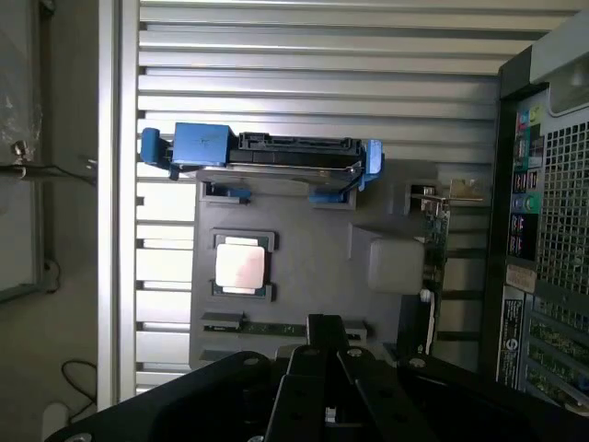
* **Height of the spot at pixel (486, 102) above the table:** 0 cm
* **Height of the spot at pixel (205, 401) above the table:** 25 cm
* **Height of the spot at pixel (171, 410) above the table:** 26 cm
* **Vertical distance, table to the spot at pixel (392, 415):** 26 cm
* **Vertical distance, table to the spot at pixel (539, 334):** 4 cm
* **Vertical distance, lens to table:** 34 cm
